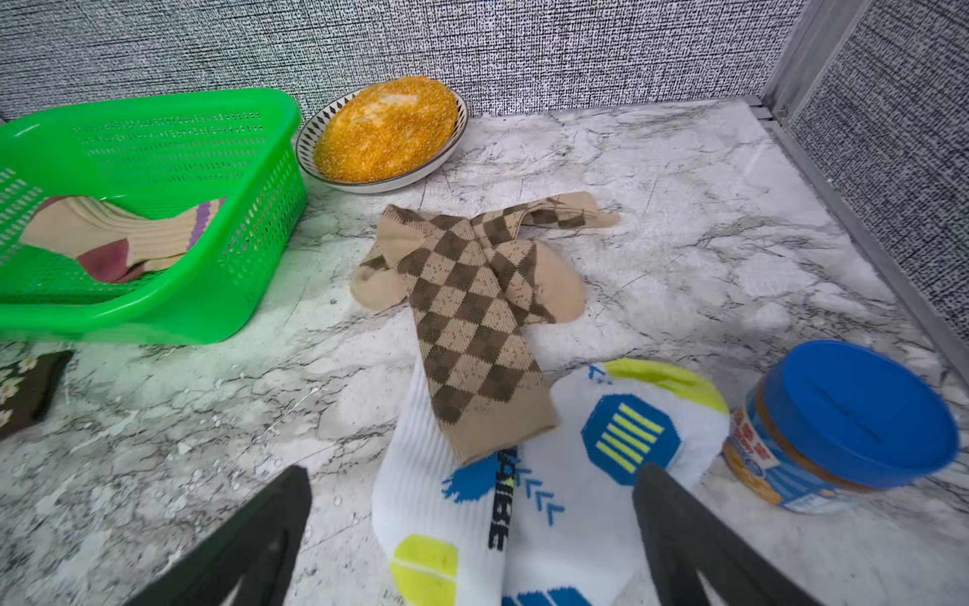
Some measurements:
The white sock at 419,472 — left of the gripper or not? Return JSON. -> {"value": true}
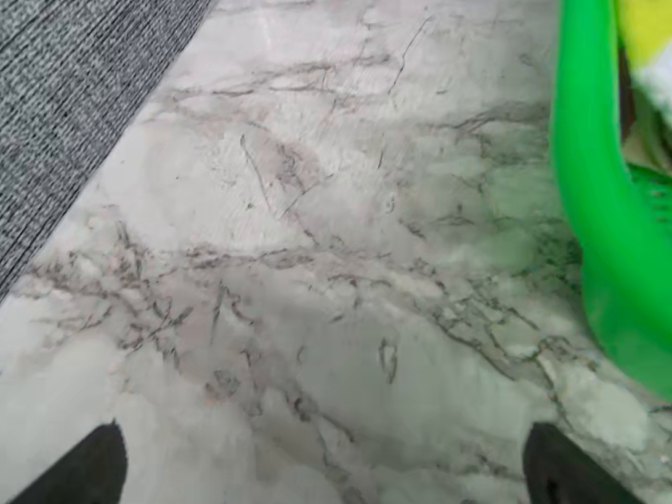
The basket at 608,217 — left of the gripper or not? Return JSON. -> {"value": false}
